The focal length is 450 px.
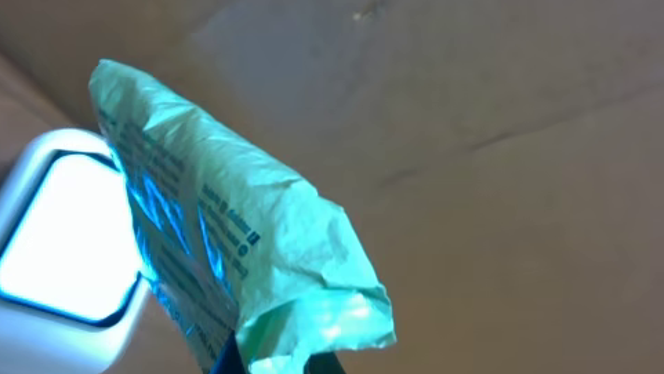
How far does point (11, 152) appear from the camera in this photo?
26.6cm

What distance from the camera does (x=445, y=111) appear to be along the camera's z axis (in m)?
0.252

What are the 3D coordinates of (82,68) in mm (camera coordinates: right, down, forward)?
(-171, -81, 292)

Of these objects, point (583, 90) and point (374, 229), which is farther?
point (374, 229)

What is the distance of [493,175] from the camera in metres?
0.271

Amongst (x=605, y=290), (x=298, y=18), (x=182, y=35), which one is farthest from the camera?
(x=605, y=290)

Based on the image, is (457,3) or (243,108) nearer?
(457,3)

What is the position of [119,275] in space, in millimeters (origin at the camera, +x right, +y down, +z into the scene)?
(-112, 47, 226)

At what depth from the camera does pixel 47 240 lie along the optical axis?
0.640 feet

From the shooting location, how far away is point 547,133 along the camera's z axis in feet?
0.813

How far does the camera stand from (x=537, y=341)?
349 mm

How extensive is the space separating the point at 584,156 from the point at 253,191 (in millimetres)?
226

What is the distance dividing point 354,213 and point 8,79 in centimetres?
25.0

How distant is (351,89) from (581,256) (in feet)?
0.585

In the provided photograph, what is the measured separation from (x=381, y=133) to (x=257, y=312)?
20.8 cm

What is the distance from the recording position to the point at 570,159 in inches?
10.02

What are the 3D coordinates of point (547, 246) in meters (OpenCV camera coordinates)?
(0.135, 0.038, 0.293)

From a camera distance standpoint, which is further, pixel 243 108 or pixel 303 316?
pixel 243 108

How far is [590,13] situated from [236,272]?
20.9cm

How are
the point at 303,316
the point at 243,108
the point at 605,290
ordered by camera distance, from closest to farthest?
the point at 303,316, the point at 243,108, the point at 605,290

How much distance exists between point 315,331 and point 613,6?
0.211 m

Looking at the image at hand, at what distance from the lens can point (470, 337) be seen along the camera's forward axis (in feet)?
1.204

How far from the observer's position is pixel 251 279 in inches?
2.98
